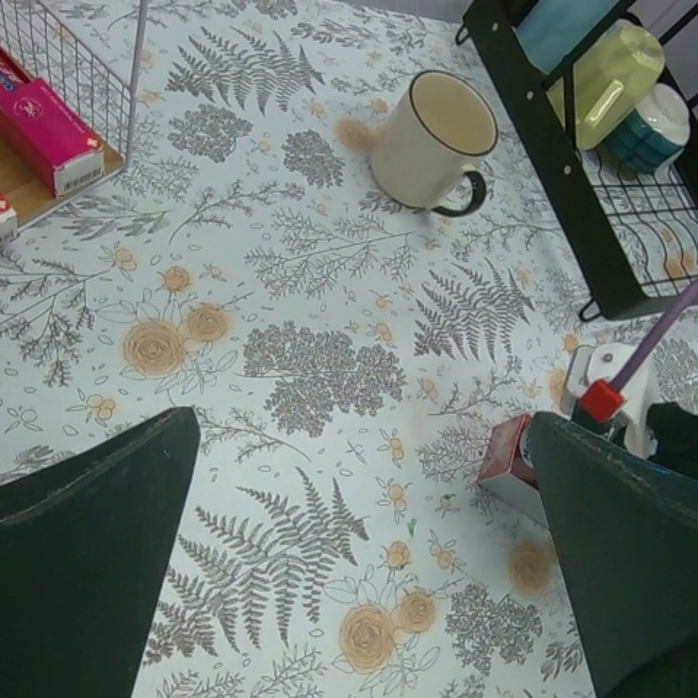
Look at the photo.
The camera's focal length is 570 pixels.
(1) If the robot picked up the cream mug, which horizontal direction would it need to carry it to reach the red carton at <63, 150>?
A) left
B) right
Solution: A
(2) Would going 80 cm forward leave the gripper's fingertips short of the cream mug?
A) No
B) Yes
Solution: A
